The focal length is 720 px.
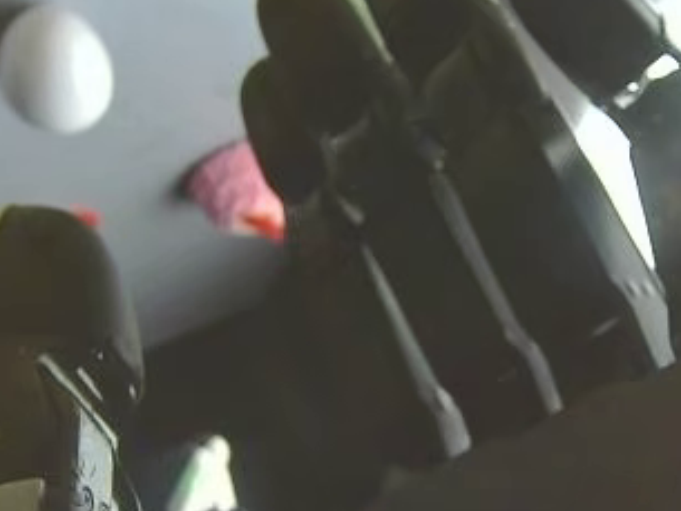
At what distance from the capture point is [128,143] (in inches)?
16.57

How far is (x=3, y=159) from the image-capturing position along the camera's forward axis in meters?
0.38

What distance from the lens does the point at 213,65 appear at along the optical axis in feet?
1.29

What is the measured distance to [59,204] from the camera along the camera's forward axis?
444mm
